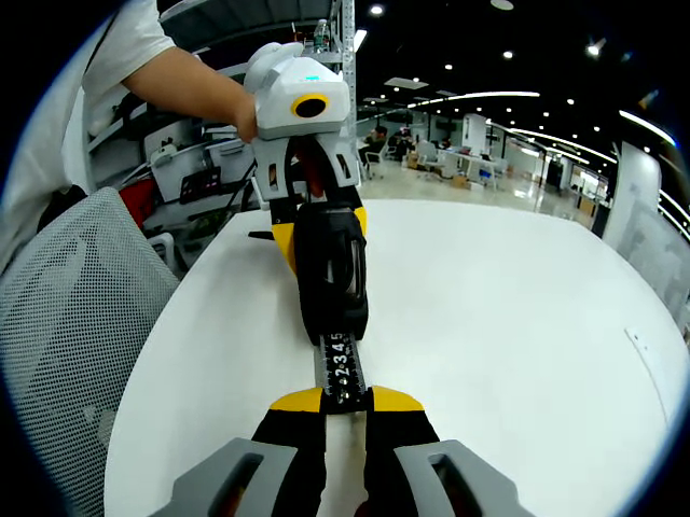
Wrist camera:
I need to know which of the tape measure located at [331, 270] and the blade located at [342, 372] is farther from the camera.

the tape measure

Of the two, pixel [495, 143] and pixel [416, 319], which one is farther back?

pixel [495, 143]

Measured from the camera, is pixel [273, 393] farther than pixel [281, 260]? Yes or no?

no

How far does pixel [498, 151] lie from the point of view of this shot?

around 4145 millimetres

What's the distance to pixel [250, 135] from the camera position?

around 183 millimetres

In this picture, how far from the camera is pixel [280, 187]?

around 191 millimetres

